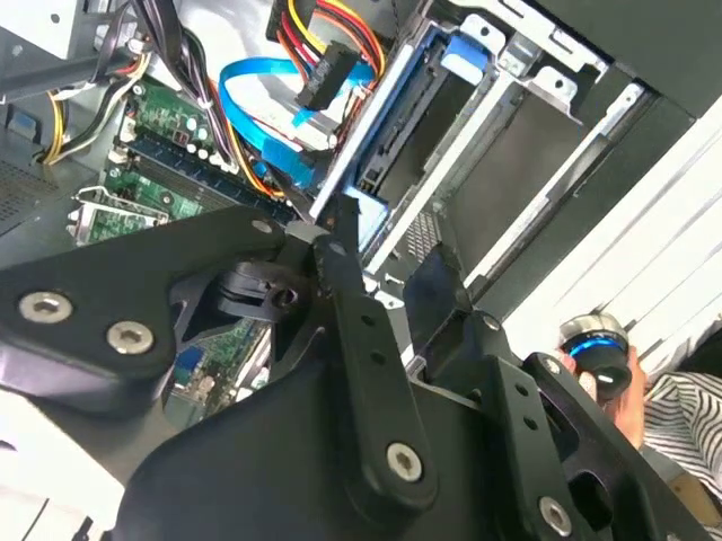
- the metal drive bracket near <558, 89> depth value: 0.173 m
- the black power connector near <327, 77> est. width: 0.011 m
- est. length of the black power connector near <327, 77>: 0.024 m
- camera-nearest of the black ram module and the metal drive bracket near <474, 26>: the metal drive bracket
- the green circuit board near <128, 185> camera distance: 0.353 m
